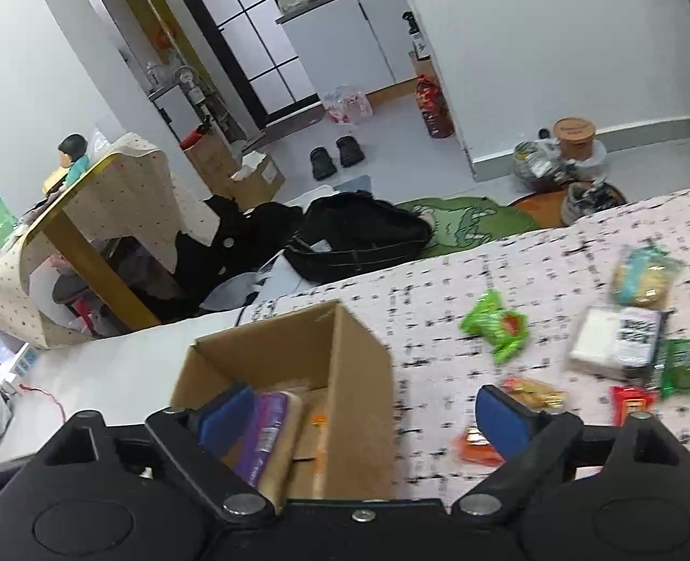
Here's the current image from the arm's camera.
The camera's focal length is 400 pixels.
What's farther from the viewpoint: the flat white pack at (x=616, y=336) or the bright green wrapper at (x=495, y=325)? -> My answer is the bright green wrapper.
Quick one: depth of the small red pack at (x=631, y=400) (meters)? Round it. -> Maybe 0.21 meters.
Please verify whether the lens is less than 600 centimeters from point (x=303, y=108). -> yes
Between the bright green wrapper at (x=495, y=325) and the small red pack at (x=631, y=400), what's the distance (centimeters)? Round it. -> Around 13 centimeters, point to point.
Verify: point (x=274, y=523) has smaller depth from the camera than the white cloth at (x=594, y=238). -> yes
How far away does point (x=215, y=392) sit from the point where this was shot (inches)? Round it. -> I'd estimate 13 inches.
